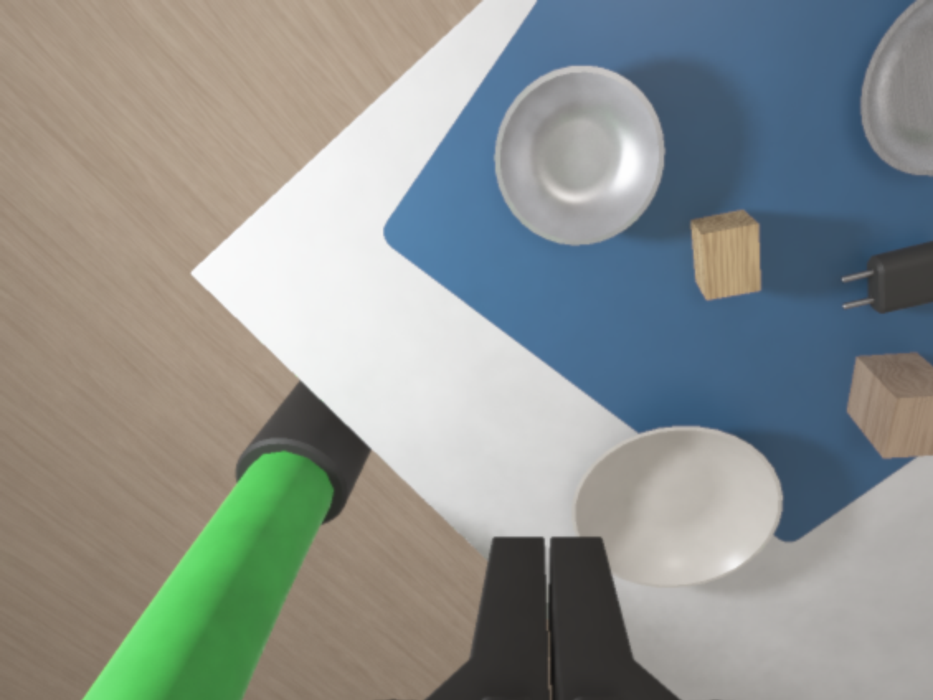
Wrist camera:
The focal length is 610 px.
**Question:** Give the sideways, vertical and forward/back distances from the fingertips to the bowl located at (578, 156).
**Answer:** The fingertips need to go 2.6 centimeters right, 2.2 centimeters up and 31.2 centimeters forward.

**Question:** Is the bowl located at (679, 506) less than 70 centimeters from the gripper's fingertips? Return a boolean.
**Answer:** True

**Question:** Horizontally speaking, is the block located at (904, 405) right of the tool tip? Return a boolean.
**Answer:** True

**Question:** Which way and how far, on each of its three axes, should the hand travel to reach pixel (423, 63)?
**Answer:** You'd move 6.5 centimeters left, 7.1 centimeters up and 32.2 centimeters forward.

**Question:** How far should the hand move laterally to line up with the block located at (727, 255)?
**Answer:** I'd say 11.4 centimeters right.

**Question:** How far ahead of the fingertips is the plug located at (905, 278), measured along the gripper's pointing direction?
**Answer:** Roughly 28.4 centimeters ahead of the tips.

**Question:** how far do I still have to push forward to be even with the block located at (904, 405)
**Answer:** About 24.5 centimeters along the axis.

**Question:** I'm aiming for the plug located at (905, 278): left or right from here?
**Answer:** Right, as far as I can tell.

